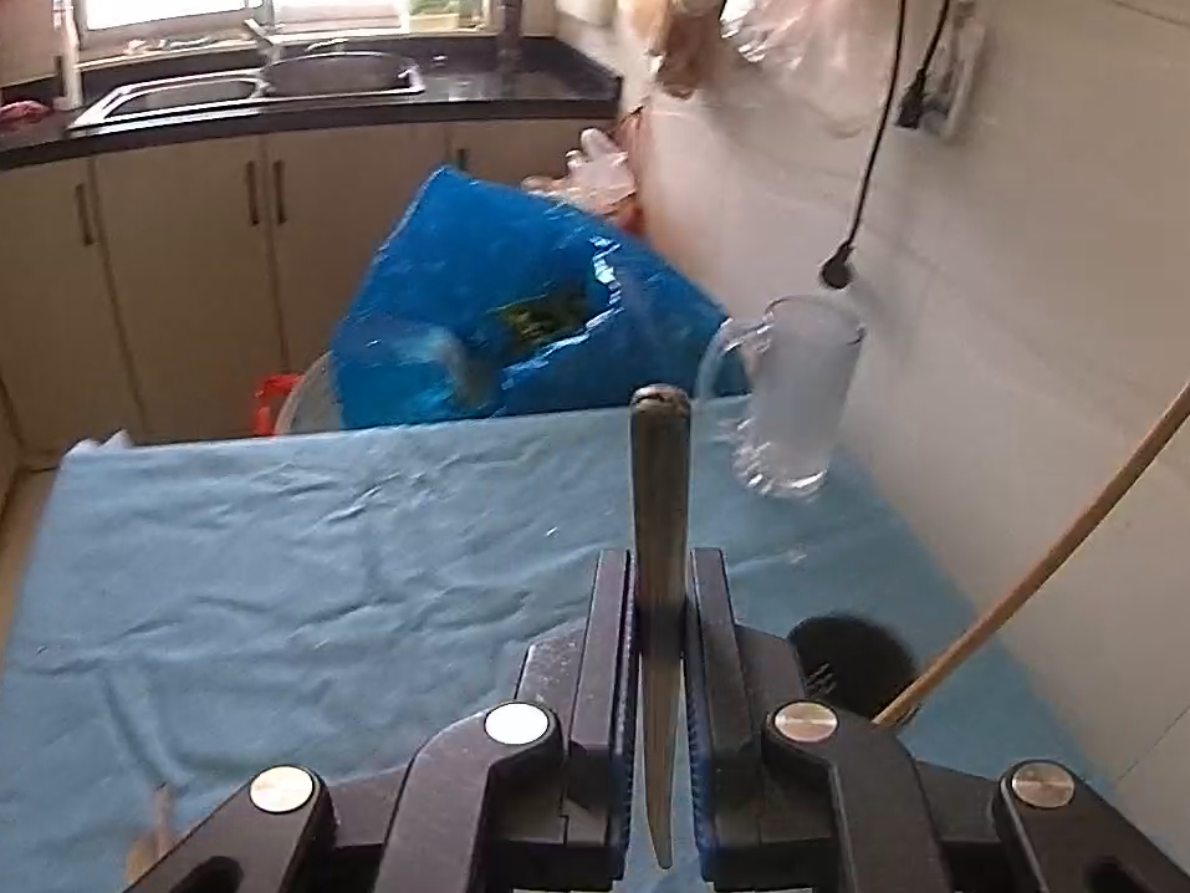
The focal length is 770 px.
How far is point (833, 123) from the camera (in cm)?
73.7
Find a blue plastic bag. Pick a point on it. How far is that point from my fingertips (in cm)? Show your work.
Where the fingertips would meet: at (659, 574), depth ≈ 13.1 cm
Blue plastic bag: at (498, 297), depth ≈ 91.8 cm
Ahead = object depth - fingertip depth = 91.8 - 13.1 = 78.7 cm
Right of the fingertips ≈ -19.9 cm
Down from the fingertips ≈ -13.0 cm
Total distance = √(ahead² + right² + down²) = √(78.7² + (-19.9)² + (-13.0)²) = 82.2 cm
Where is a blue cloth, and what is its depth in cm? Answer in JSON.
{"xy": [229, 611], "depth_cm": 43.9}
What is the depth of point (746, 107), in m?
1.021
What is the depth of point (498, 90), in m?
1.475
